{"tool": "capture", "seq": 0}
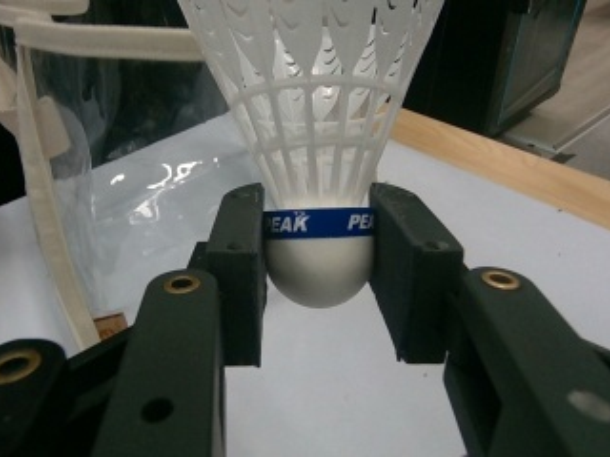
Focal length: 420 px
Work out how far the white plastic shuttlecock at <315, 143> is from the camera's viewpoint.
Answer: 9.7 centimeters
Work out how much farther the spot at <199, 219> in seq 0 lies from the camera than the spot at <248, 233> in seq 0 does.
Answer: 30.8 centimeters
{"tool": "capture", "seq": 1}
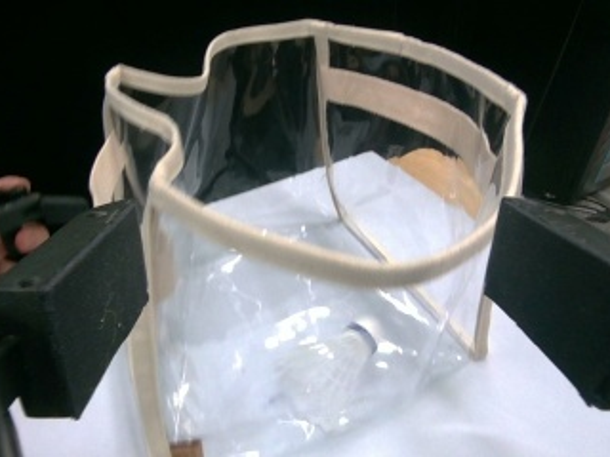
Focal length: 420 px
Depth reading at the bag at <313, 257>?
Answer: 11.8 centimeters
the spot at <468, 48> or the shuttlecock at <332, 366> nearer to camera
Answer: The shuttlecock at <332, 366>
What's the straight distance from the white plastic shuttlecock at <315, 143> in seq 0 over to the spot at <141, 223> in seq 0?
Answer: 34.1 centimeters
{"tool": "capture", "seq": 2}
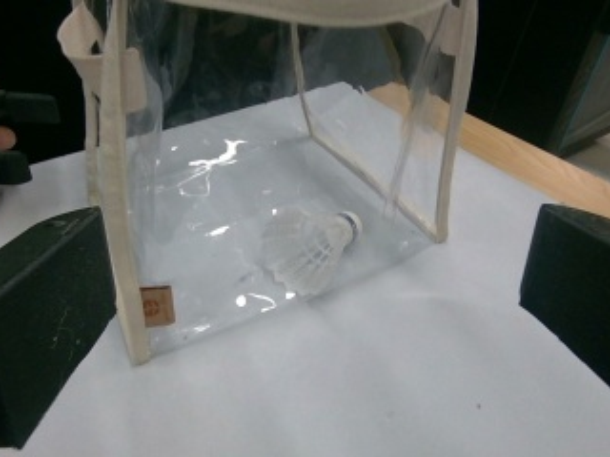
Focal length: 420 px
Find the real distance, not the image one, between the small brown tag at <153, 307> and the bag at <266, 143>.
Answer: 26.4 centimeters
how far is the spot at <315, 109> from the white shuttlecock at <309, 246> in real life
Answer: 19.2 centimeters
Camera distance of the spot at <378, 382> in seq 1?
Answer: 30.8 centimeters
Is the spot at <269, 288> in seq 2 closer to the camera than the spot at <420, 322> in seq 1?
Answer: Yes
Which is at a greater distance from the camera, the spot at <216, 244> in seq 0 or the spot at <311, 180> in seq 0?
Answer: The spot at <311, 180> in seq 0
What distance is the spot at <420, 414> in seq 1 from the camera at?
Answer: 28.9 centimeters
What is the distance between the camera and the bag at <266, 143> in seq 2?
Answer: 45.7 centimeters
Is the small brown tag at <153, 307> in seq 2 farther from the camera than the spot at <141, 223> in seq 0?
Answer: No
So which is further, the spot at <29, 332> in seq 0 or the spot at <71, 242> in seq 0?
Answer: The spot at <29, 332> in seq 0
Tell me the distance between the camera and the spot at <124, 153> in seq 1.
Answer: 26.5 centimeters
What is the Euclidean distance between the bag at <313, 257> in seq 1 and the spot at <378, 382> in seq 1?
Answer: 22.3 centimeters
